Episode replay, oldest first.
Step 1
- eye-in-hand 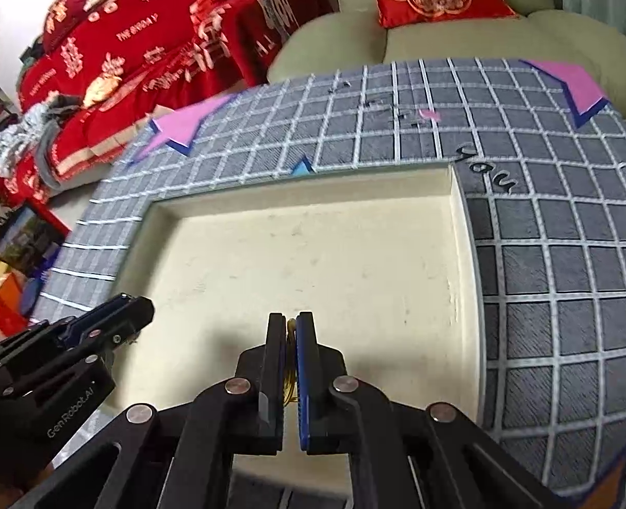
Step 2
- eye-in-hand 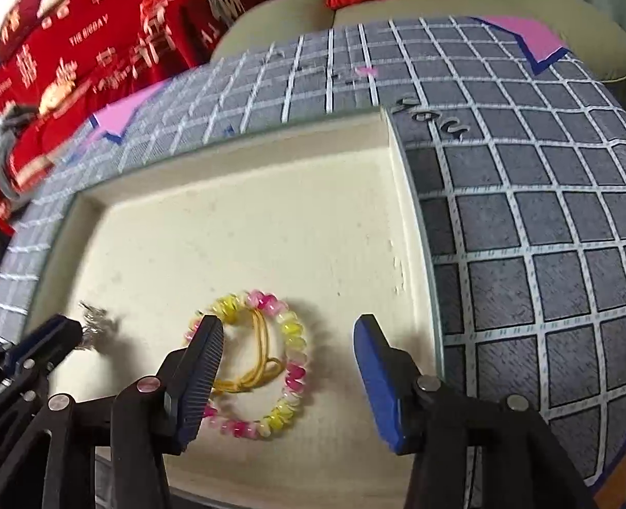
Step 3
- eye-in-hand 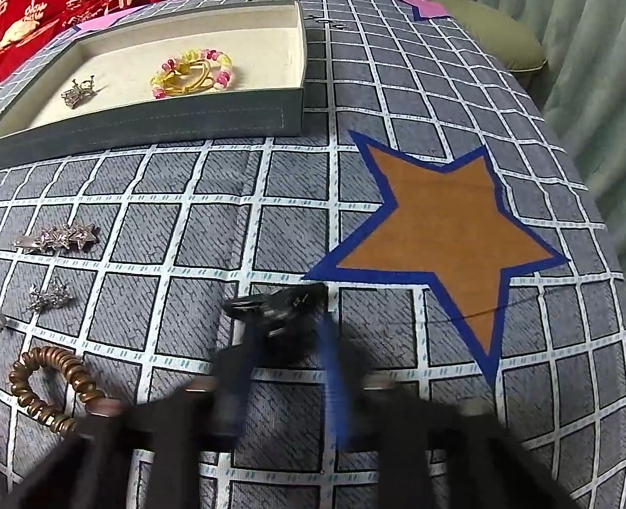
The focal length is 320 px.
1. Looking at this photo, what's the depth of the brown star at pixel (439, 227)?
Close to 16.2 cm.
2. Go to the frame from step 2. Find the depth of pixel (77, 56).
It's about 108.6 cm away.
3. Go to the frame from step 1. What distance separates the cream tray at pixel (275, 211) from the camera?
Roughly 27.7 cm from the viewpoint.
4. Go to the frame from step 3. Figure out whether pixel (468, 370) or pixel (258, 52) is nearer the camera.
Pixel (468, 370).
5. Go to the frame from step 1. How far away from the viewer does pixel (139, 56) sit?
Close to 125.5 cm.
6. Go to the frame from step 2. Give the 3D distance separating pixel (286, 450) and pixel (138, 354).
I'd say 11.3 cm.
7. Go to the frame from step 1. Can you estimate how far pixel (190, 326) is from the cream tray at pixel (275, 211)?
Close to 12.3 cm.
